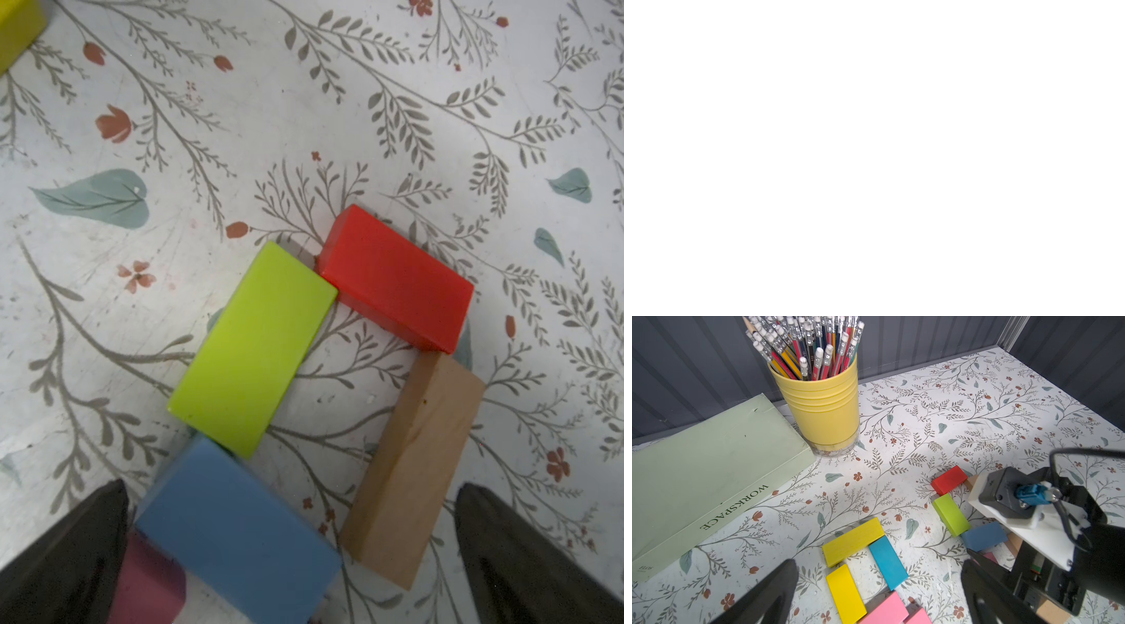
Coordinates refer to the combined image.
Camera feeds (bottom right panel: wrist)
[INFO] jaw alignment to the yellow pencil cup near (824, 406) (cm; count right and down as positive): [-7.3, -5.3]
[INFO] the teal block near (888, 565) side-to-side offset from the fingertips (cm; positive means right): +1.4
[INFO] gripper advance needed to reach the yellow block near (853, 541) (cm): 11.8
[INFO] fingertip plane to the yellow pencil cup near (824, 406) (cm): 18.0
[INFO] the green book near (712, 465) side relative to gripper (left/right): left
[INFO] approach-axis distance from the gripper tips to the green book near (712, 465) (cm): 18.5
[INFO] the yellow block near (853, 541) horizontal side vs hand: left
